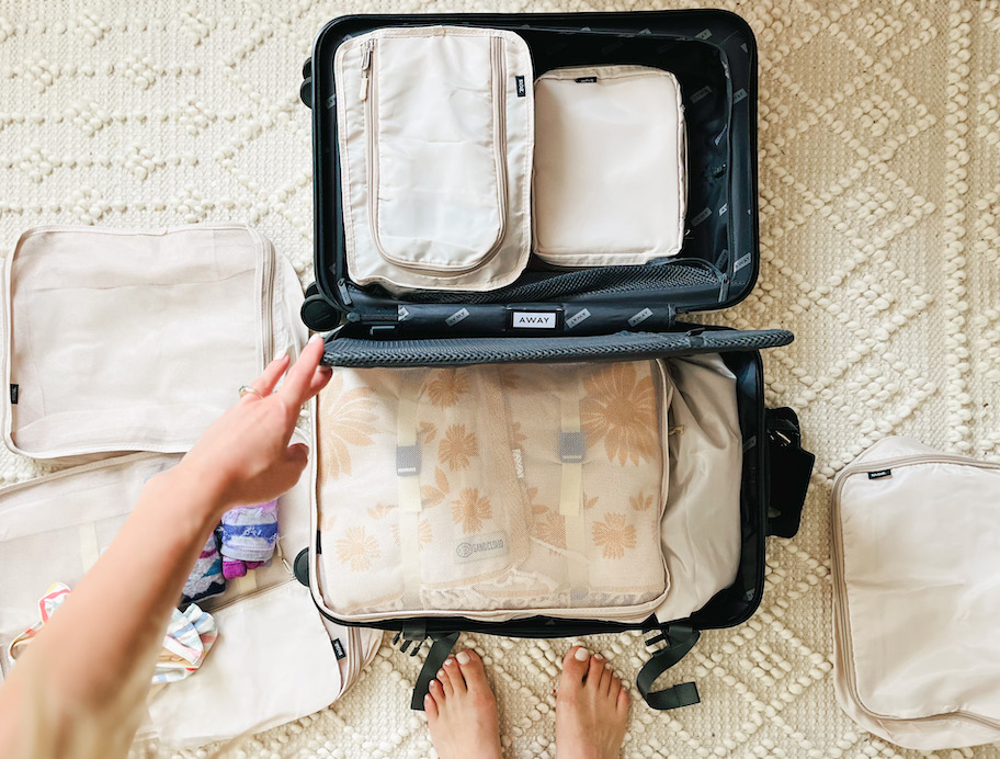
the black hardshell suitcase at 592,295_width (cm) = 52
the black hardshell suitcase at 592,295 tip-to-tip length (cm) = 84
